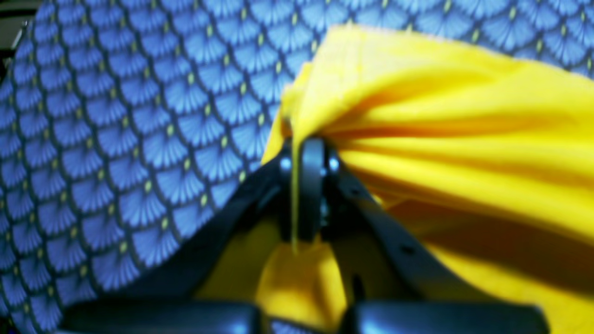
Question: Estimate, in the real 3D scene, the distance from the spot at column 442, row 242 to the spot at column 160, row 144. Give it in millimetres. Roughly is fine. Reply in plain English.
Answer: I get 181 millimetres.

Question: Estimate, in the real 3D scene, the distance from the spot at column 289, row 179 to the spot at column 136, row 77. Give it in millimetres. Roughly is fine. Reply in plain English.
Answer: I get 162 millimetres.

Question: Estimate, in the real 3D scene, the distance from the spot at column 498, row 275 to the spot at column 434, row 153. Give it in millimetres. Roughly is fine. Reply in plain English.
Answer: I get 70 millimetres.

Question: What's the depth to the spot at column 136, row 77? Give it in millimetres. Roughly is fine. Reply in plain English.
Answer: Approximately 182 millimetres.

